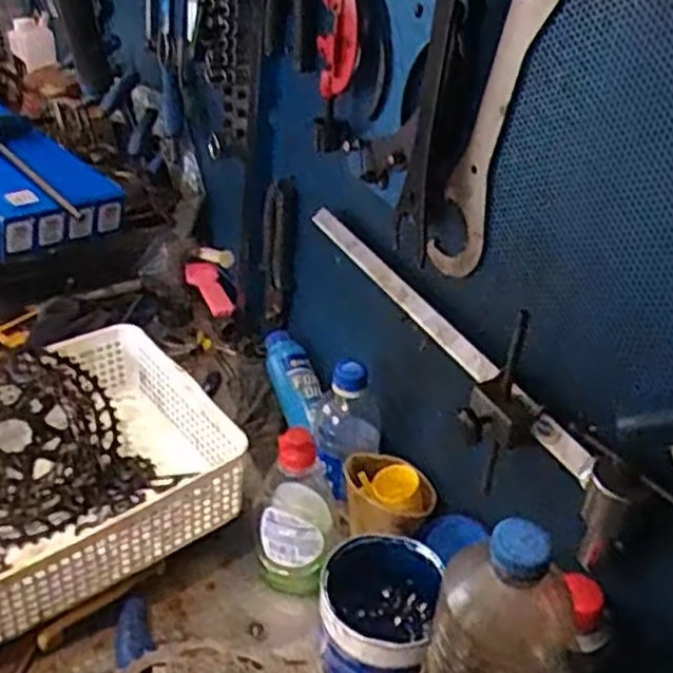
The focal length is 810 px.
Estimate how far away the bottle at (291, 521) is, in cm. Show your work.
Edge pixels: (289, 427), (302, 596)
Actual span ≈ 14.8 cm
Span in pixels = √((302 − 289)² + (596 − 427)²) = 169 px
Depth = focal length × actual span ÷ span in pixels = 810 × 14.8 ÷ 169 = 70.9 cm
